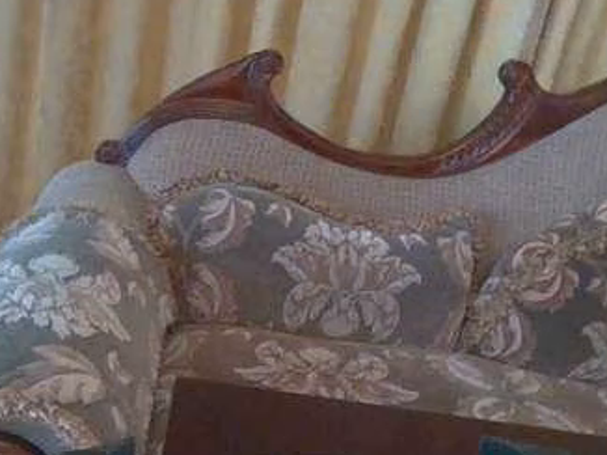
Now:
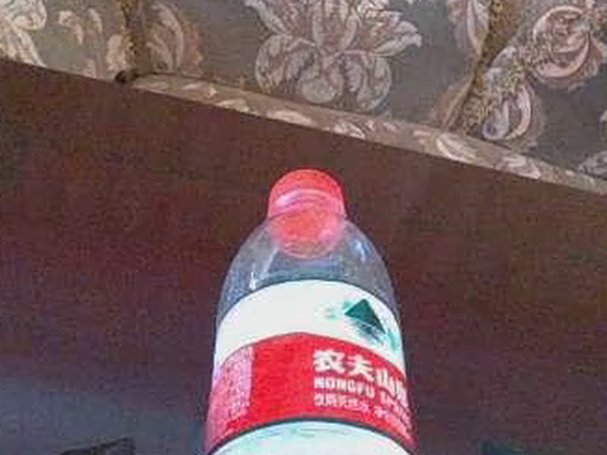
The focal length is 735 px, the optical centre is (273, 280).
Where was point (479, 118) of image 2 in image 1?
[477, 339]
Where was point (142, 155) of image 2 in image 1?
out of view
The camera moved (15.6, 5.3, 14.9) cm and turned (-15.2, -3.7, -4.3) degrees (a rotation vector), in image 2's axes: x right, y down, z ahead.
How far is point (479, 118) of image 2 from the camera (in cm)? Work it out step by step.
In image 1: (477, 339)
Lens distortion: small
Without the rotation = (477, 339) rotated by (15.2, 3.7, 4.3) degrees = (534, 159)
Shift in x = 534 − 479 = 55 px
Pixels from centre = 534 − 273 = 261 px
Depth = (focal length × move right − pixels from centre × move ahead) ÷ shift = (735 × 15.6 − 261 × 14.9) ÷ 55 = (11466 − 3888.9) ÷ 55 = 7577.1 ÷ 55 = 137.8 cm
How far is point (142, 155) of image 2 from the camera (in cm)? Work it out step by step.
In image 1: out of view, so can't triangulate
Depth ≈ 37.3 cm
